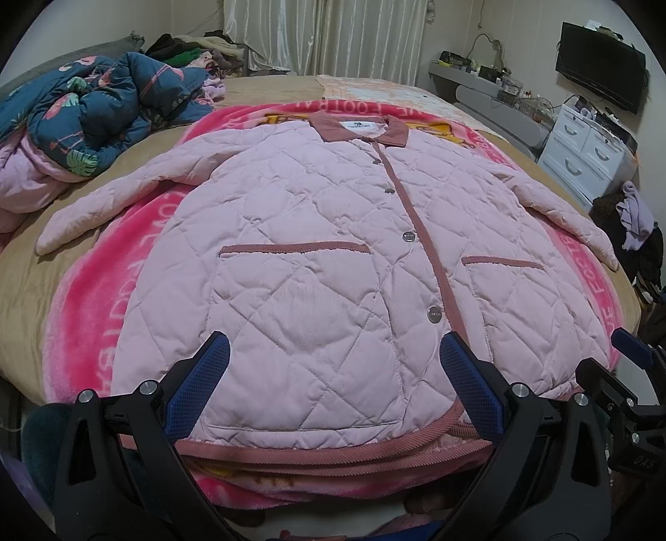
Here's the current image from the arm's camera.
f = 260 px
Query: Camera distance of the point at x=211, y=399? [cm] Digits only.
Result: 14.8
Query: Distance from the point at x=456, y=184 to the point at x=261, y=55? [cm] Digits only.
Result: 276.4
Query: For this image, is the camera closer to the point at x=164, y=311 or not, when compared with the point at x=269, y=53? (yes/no)
Result: yes
